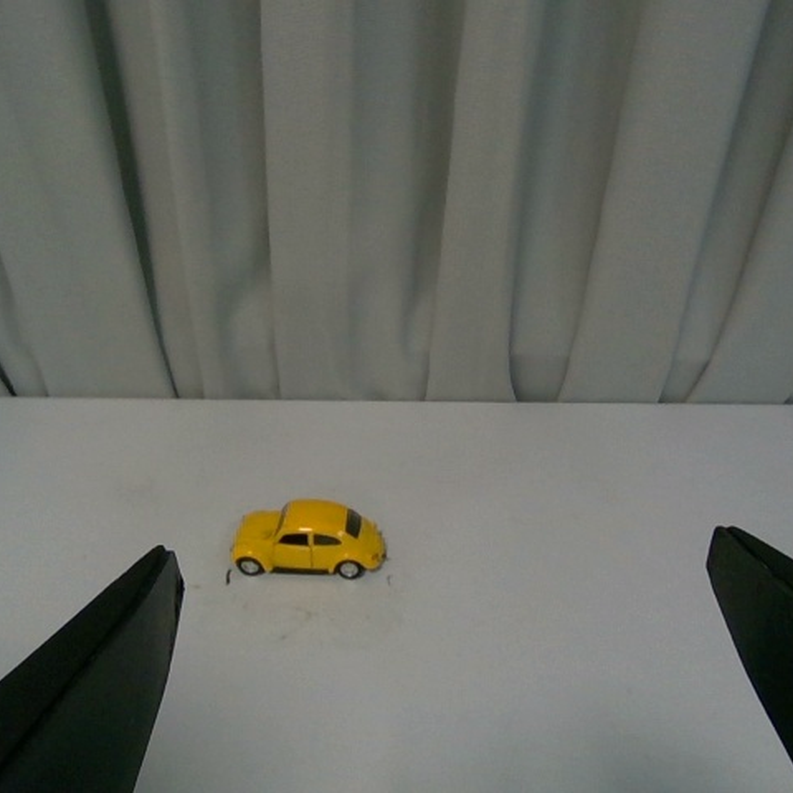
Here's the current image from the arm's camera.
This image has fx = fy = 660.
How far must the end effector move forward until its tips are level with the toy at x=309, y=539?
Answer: 24.5 cm
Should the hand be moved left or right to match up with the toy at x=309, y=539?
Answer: Left
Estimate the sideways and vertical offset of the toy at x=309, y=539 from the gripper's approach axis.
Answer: 4.2 cm left and 21.5 cm down
